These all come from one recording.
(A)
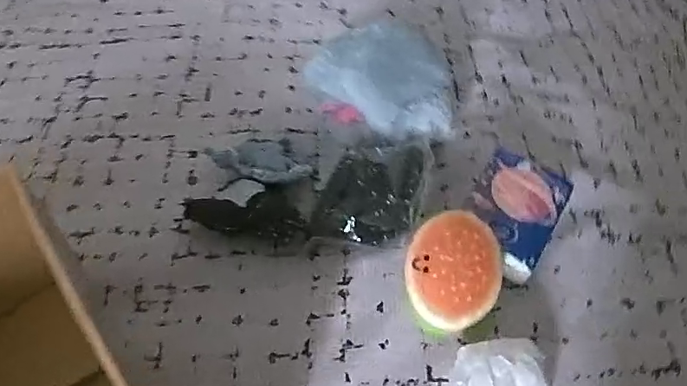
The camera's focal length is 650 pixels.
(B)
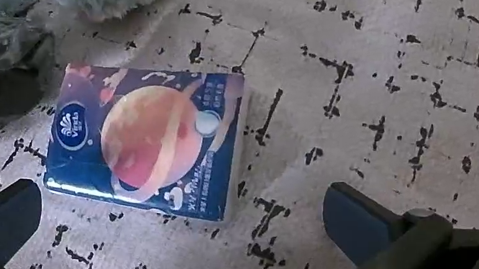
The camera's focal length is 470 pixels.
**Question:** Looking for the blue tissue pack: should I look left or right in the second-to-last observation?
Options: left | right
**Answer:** right

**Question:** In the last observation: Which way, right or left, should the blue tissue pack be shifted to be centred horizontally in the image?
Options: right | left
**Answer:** right

